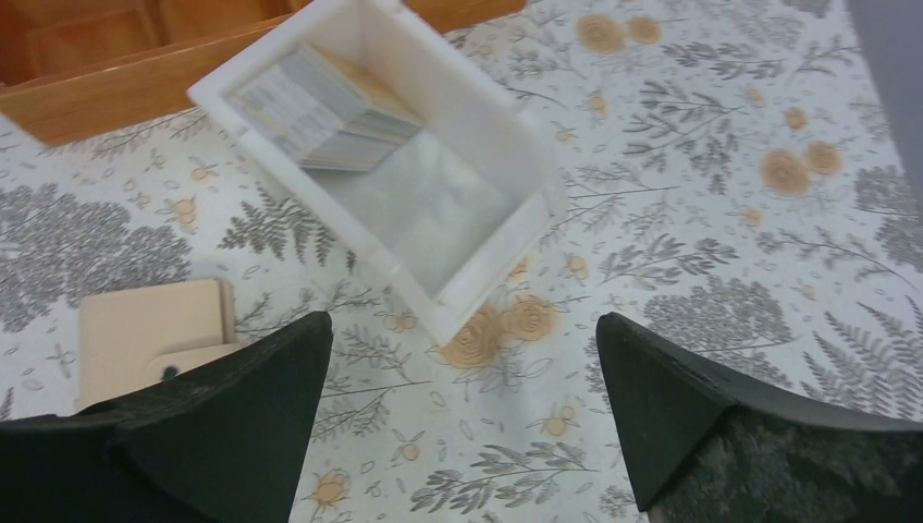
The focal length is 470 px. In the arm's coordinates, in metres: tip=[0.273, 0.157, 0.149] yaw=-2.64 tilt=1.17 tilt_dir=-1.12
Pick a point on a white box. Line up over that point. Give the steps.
White box: pixel (440, 218)
Going straight down, the gripper lands at: (438, 366)
Gap right in the picture ≈ -0.001 m
Gap up in the picture ≈ 0.096 m
Picture right, in the arm's axes = (cos(yaw), sin(yaw)) = (cos(-2.64), sin(-2.64)) = (-0.877, -0.481)
Picture up, in the arm's axes = (-sin(yaw), cos(yaw)) = (0.481, -0.877)
Move = gap right * picture right + gap up * picture up = -0.001 * (-0.877, -0.481) + 0.096 * (0.481, -0.877) = (0.047, -0.084) m
New position = tip + move = (0.273, 0.157) + (0.047, -0.084) = (0.320, 0.073) m
Length of the move = sqrt(0.047^2 + (-0.084)^2) = 0.096 m
Lined up before the move (within 0.02 m)? 0.096 >= 0.02, so no
